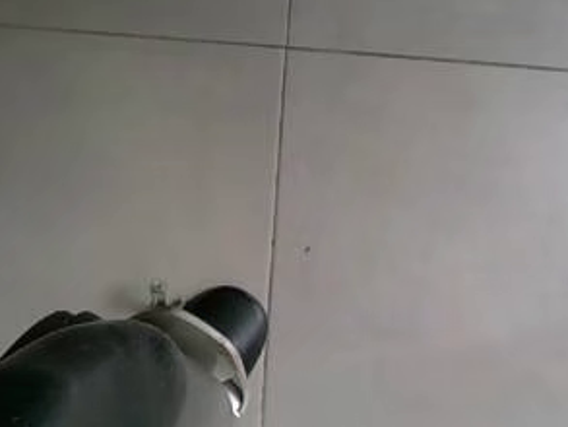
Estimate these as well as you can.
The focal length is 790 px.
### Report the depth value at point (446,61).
Approximately 66.7 centimeters.

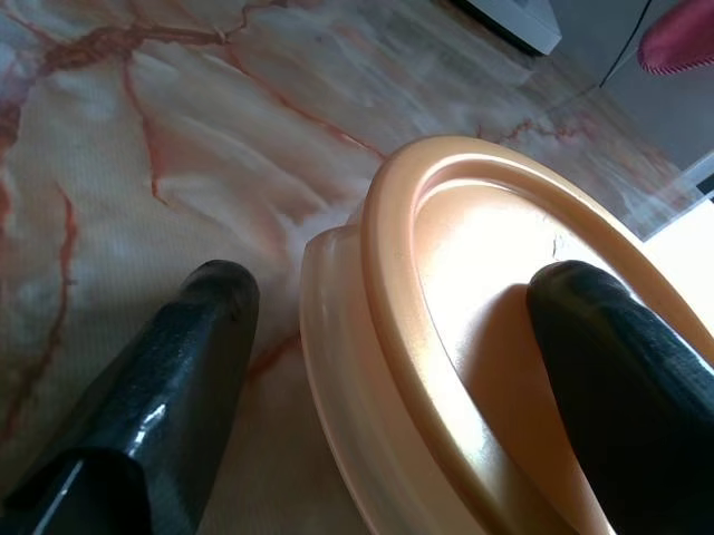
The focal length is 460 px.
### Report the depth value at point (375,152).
Approximately 22.3 centimeters.

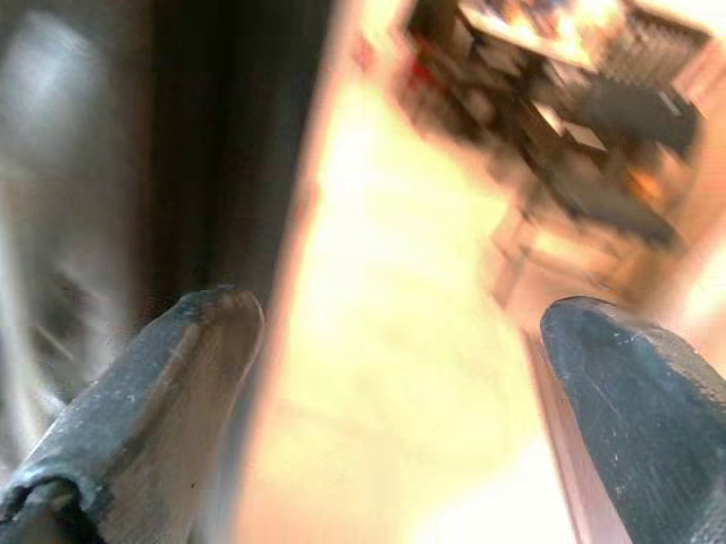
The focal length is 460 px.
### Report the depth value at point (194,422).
Approximately 6.9 centimeters.

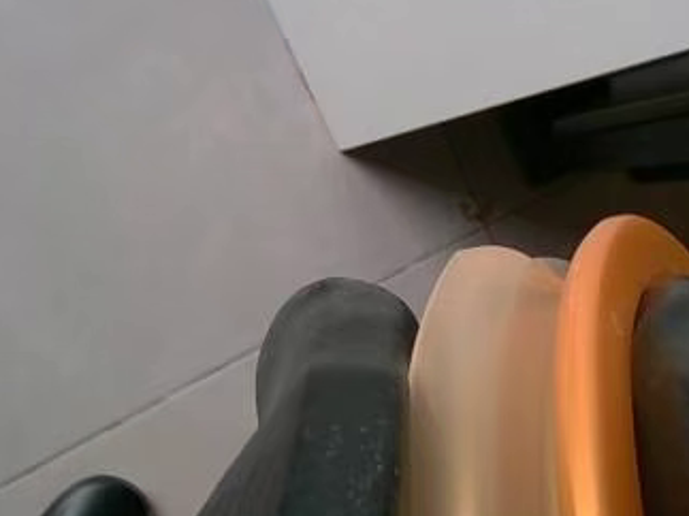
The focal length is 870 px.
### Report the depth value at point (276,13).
Approximately 66.0 centimeters.

